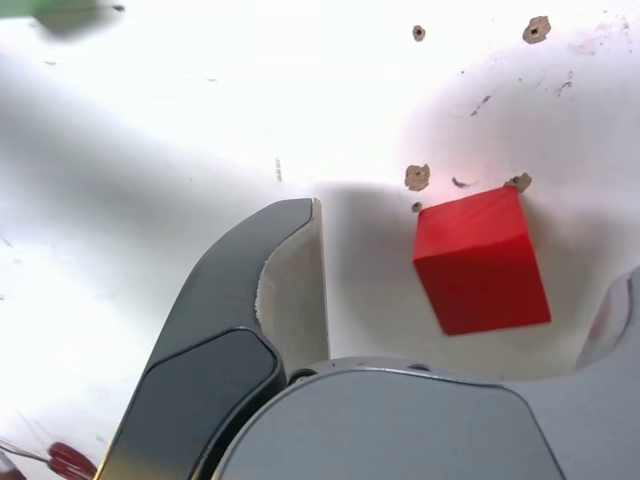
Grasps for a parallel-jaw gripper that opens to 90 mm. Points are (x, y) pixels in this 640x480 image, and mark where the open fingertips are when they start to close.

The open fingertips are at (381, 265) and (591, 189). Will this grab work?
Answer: Yes

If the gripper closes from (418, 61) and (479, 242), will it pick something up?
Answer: No

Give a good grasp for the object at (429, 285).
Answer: [[406, 263], [560, 229]]

